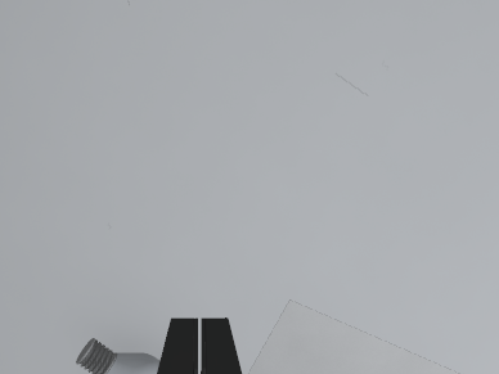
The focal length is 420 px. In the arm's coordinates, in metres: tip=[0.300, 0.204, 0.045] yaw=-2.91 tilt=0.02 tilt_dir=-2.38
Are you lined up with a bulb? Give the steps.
Bulb: at (118, 366)
Going straight down, the gripper lands at: (197, 263)
Gap right in the image ≈ -0.037 m
Gap up in the image ≈ -0.043 m
Image right, in the arm's axes = (cos(yaw), sin(yaw)) = (cos(-2.91), sin(-2.91)) = (-0.973, -0.230)
Image up, in the arm's axes = (-sin(yaw), cos(yaw)) = (0.230, -0.973)
Move = gap right × image right + gap up × image up = -0.037 × (-0.973, -0.230) + (-0.043) × (0.230, -0.973) = (0.026, 0.050) m
Target = tip + move = (0.300, 0.204) + (0.026, 0.050) = (0.326, 0.254) m
Length of the move = √(0.026² + 0.050²) = 0.056 m
Lined up (within 0.02 m)? 0.056 ≥ 0.02, so no
